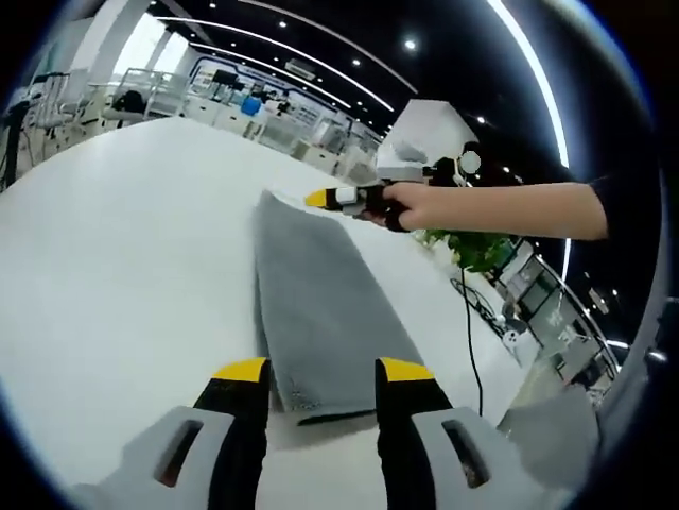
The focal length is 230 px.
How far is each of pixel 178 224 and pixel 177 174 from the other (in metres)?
0.166

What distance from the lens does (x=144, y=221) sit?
0.639 ft

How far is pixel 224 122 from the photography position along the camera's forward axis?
6.610 feet

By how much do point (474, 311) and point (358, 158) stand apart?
2927 mm

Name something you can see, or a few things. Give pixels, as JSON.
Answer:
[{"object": "white table", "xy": [117, 255]}]

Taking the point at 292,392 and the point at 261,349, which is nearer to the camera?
the point at 292,392

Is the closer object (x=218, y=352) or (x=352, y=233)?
(x=218, y=352)

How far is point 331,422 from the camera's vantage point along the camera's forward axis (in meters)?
0.146

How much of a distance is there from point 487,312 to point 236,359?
0.885m

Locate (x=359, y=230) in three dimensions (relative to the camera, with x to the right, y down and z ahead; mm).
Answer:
(71, -77, 598)

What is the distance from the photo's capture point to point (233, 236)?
0.277 meters

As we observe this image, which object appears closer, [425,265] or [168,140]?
[168,140]

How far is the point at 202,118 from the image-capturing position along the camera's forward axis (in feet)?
6.191

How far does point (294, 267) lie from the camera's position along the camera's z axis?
10.60 inches

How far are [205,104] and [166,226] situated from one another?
269.0 cm

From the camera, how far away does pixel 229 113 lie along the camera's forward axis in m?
2.010

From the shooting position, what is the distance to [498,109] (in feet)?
7.012

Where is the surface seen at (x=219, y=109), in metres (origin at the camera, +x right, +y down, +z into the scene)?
(-1.292, -1.694, 1.914)
